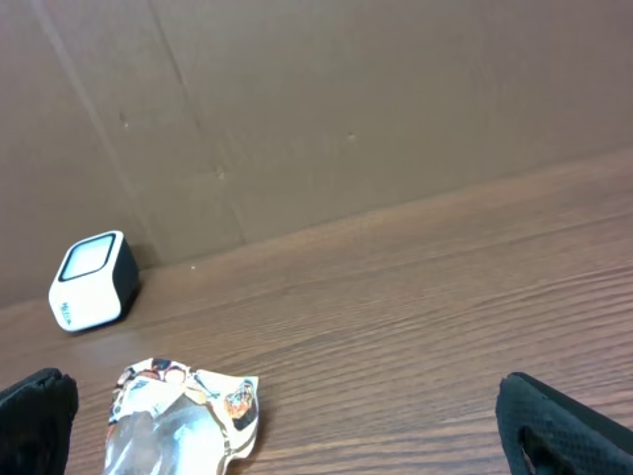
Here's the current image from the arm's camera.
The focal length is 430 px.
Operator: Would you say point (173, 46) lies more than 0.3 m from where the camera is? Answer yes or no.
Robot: Yes
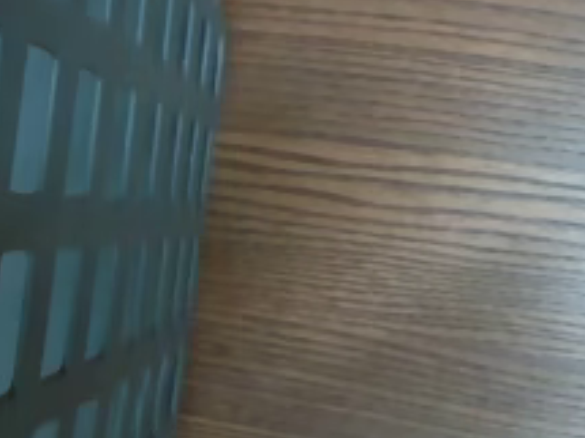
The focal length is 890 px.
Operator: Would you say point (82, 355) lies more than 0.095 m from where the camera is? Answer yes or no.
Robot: Yes
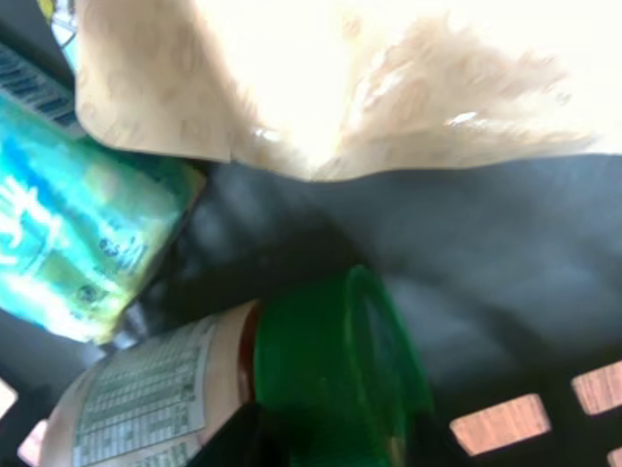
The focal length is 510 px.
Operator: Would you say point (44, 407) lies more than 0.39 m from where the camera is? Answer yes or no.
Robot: No
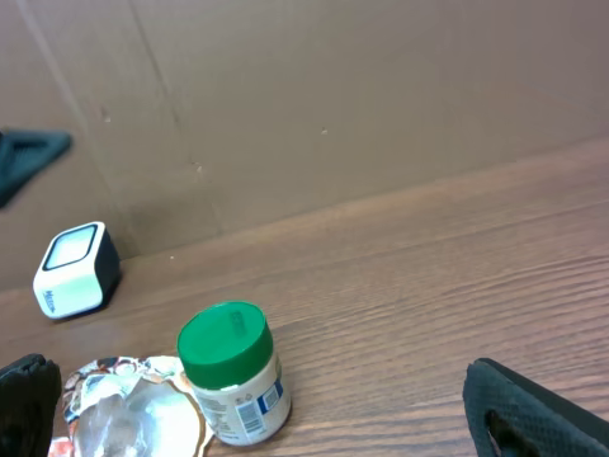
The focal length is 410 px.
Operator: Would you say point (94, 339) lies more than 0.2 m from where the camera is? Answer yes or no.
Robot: Yes
